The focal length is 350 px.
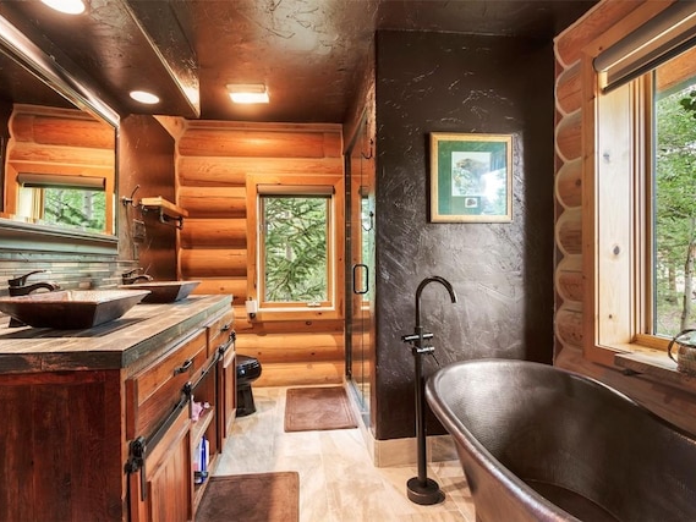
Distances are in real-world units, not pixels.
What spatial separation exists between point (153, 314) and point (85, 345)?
563mm

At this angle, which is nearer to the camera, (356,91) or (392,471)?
(392,471)

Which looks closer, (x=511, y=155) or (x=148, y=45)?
(x=148, y=45)

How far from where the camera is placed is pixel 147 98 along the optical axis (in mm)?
2083

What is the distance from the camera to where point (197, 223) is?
10.3 feet

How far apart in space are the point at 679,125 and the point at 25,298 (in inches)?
105

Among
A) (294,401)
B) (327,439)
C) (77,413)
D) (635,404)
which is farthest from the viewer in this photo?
(294,401)

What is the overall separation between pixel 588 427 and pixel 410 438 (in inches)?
34.8

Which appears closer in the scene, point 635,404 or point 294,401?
point 635,404

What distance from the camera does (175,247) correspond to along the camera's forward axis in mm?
3037

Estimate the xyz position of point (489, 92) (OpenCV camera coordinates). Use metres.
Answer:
(0.83, -0.99, 2.08)

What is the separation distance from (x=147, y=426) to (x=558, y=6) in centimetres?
259

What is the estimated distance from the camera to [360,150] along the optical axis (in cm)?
256

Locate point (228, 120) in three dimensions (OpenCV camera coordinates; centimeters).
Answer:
(-110, -129, 315)

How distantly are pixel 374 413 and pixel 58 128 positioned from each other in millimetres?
2168

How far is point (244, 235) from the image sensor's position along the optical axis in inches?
126

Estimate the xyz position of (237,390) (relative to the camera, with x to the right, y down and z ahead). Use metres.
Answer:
(-0.83, 0.98, 2.60)

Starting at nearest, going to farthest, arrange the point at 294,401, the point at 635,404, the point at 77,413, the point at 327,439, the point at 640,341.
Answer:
the point at 77,413
the point at 635,404
the point at 640,341
the point at 327,439
the point at 294,401

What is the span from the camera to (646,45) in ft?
5.17

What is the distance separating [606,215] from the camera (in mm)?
1809

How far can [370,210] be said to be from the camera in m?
2.20

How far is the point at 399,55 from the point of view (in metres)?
1.98

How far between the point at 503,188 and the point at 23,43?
2365mm
